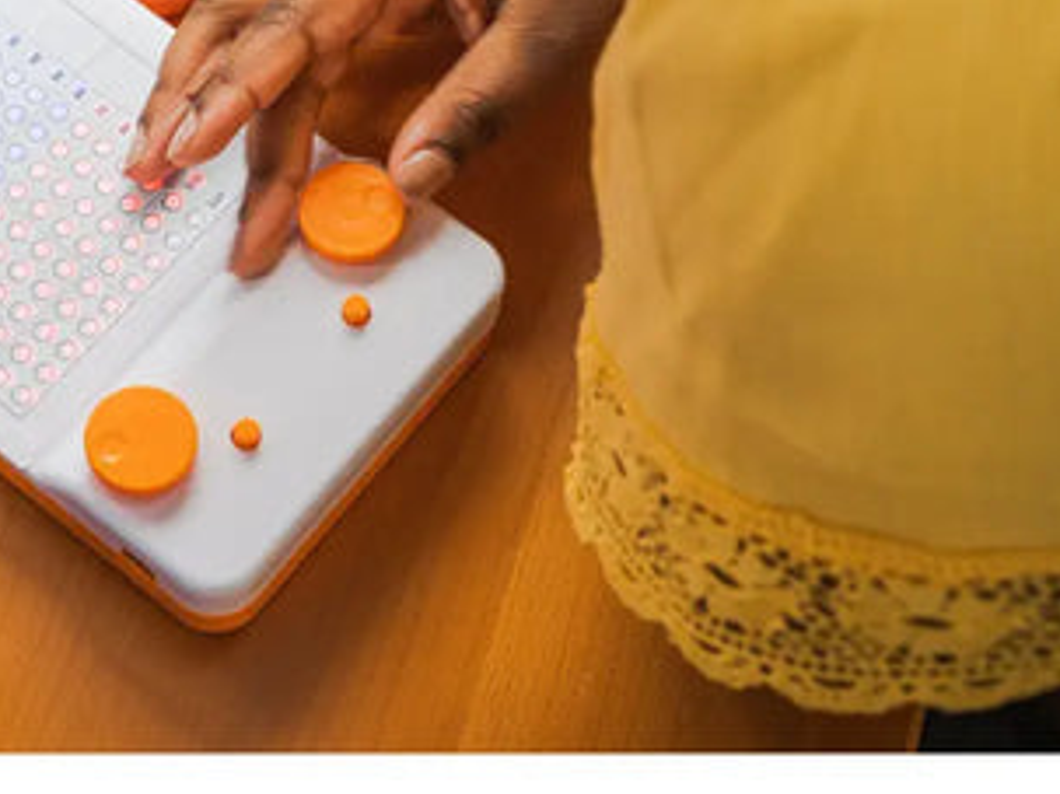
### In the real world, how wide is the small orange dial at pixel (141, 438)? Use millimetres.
33 millimetres wide.

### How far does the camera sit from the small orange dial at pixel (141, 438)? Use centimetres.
The depth is 73.1 centimetres.

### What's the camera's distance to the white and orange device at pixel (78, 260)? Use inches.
The depth is 30.3 inches.

